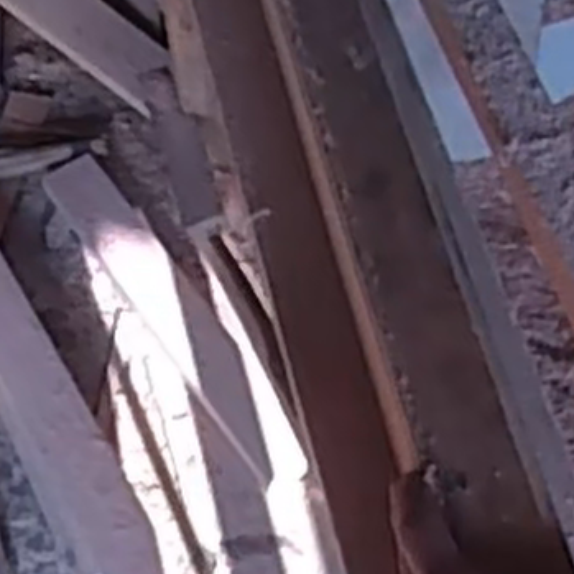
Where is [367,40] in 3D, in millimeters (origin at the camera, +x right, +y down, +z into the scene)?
(50, -153, 799)

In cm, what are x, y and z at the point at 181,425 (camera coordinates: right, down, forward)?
(-12.2, 15.9, 149.6)

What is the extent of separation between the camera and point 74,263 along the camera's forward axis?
64.34 inches

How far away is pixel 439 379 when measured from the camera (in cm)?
65.8

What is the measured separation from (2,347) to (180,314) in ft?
0.695

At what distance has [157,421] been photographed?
149.6 cm

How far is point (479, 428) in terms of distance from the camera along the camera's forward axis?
640 mm

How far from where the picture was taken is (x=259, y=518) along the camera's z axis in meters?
1.415

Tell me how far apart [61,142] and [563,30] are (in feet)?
2.217

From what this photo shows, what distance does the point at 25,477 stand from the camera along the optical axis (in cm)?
145.6

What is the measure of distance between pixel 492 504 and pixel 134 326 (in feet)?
3.223

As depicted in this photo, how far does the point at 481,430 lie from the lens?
2.100 feet

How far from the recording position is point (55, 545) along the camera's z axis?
1410mm

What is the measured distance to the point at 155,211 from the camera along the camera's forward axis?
1.626 m

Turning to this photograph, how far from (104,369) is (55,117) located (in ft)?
1.370

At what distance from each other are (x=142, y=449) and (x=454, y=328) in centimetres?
86.3

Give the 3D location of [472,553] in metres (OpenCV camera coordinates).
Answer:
(0.087, 0.125, 0.612)
